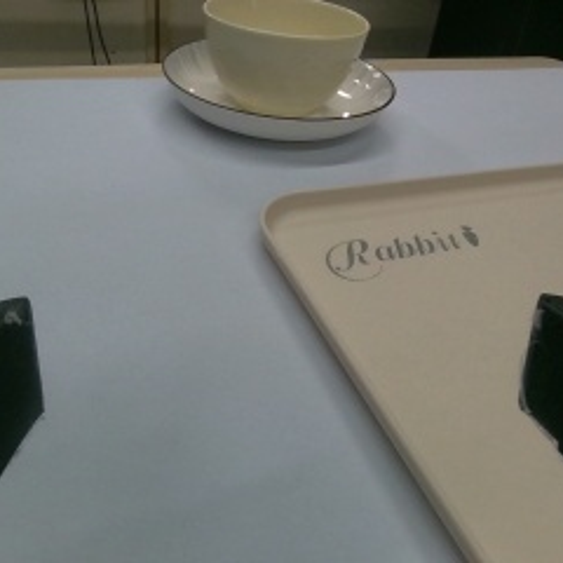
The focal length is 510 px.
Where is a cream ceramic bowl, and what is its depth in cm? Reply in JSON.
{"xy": [287, 43], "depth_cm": 32.5}
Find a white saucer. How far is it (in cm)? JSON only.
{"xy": [367, 92], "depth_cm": 41.2}
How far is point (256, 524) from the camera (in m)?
0.161
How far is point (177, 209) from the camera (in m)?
0.292
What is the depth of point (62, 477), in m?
0.166
